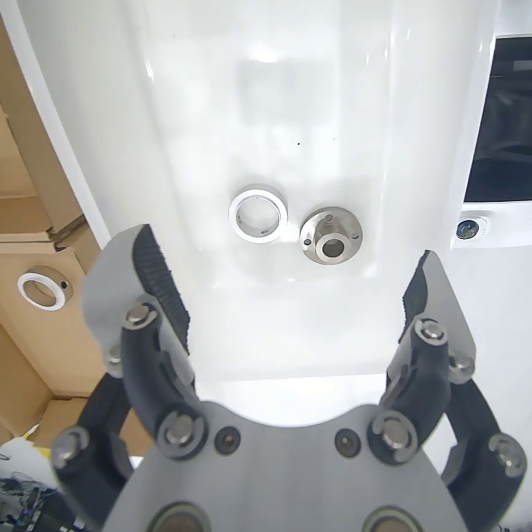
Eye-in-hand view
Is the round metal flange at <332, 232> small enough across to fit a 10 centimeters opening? Yes.
